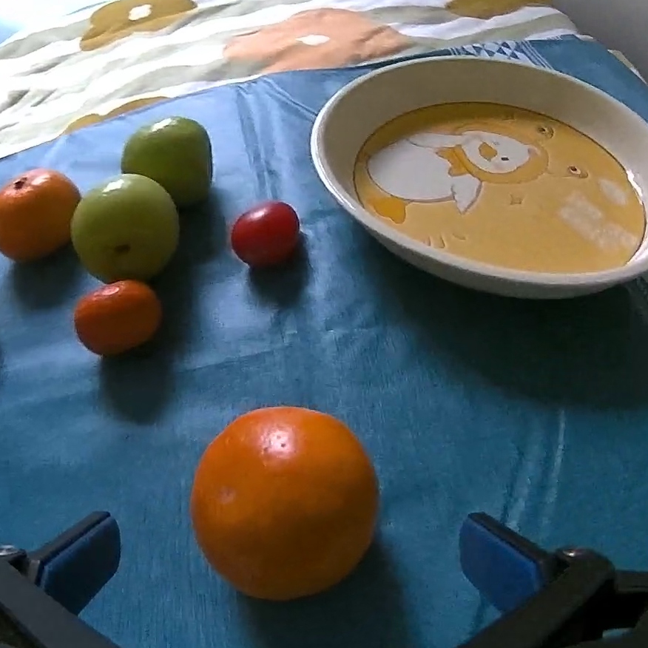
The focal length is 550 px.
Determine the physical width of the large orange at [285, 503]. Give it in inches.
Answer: approximately 2.2in
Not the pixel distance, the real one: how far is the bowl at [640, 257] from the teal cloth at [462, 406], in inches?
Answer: approximately 4.4in
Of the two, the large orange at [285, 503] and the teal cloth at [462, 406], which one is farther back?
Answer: the teal cloth
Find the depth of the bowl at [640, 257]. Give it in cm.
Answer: approximately 20.6cm
